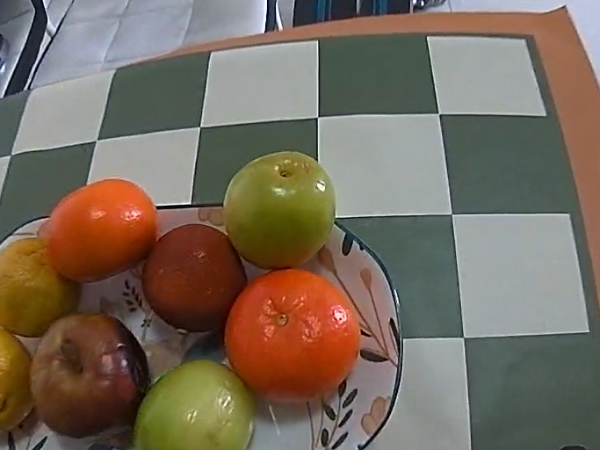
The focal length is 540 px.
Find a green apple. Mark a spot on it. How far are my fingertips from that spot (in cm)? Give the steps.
Where the fingertips would meet: pixel (339, 449), depth ≈ 12.9 cm
Green apple: pixel (278, 205), depth ≈ 23.6 cm
Forward = object depth - fingertip depth = 23.6 - 12.9 = 10.7 cm
Right of the fingertips ≈ -2.6 cm
Down from the fingertips ≈ -7.8 cm
Straight-line distance = √(forward² + right² + down²) = √(10.7² + (-2.6)² + (-7.8)²) = 13.5 cm
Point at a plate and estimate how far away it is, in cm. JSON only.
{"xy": [297, 446], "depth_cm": 25.9}
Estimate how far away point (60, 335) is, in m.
0.23
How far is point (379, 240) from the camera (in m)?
0.30
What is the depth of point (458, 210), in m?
0.31
